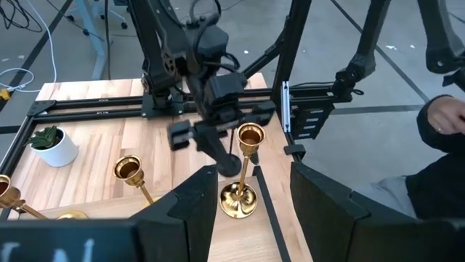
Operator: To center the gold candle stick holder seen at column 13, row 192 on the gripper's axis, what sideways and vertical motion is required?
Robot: 0.261 meters left, 0.098 meters down.
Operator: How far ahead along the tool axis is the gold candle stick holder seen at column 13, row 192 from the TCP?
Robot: 0.128 meters.
